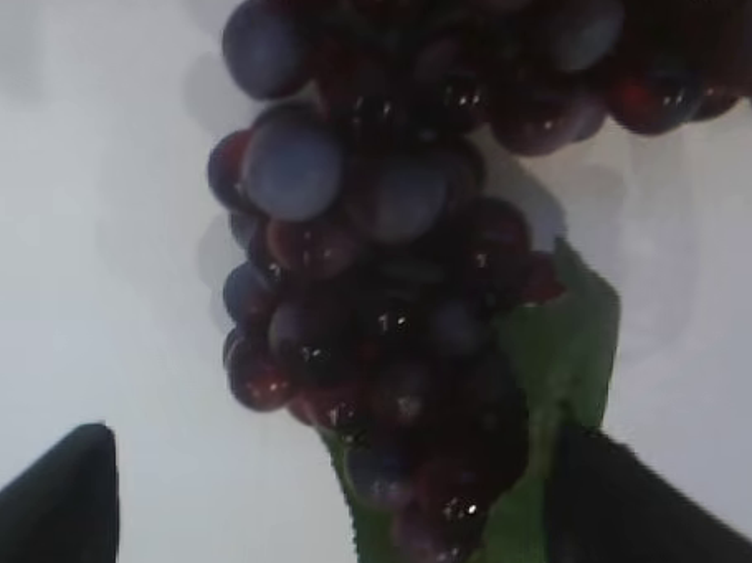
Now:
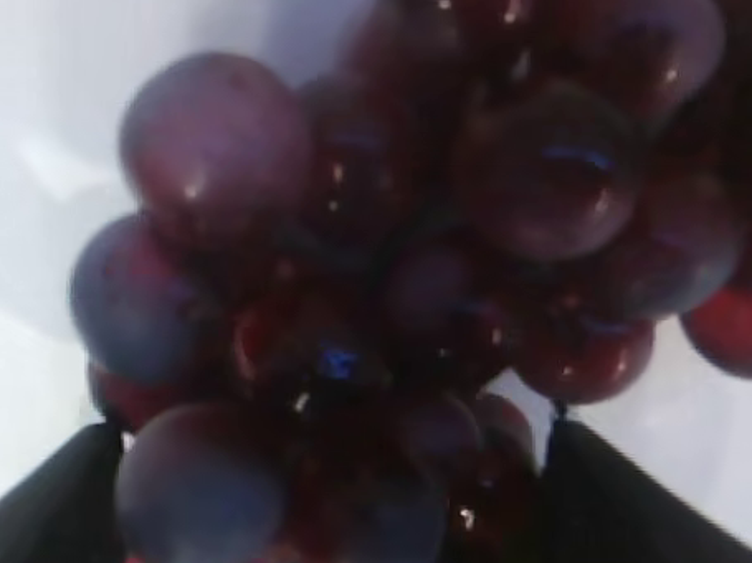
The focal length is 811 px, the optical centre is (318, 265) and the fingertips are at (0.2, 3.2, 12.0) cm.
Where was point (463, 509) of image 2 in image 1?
[477, 255]
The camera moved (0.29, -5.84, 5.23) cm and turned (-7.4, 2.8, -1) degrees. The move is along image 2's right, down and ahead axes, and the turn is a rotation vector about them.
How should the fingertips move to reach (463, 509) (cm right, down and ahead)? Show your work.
Match in image 1: (477, 255)
Lens distortion: small
Corrected for the turn = (477, 255) rotated by (7.4, -2.8, 1) degrees = (439, 152)
Disparity in y = 152 - 509 = -357 px
Pixels from centre = 152 - 265 = -113 px
Depth = (focal length * move down - pixels from centre * move ahead) / disparity = (811 * (-5.84) - (-113) * 5.23) / (-357) = (-4736.24 - (-590.99)) / (-357) = -4145.25 / (-357) = 11.6 cm
Right of the camera = (x - centre x) * depth / focal length = (463 - 318) * 11.6 / 811 = 2.1 cm
Down from the camera = (y - centre y) * depth / focal length = (509 - 265) * 11.6 / 811 = 3.5 cm
Offset = (right, down, depth) - fingertips = (2.1, 3.5, 11.6) - (0.2, 3.2, 12.0) = (1.9, 0.3, -0.4) cm
Would the fingertips close on that exact spot? yes
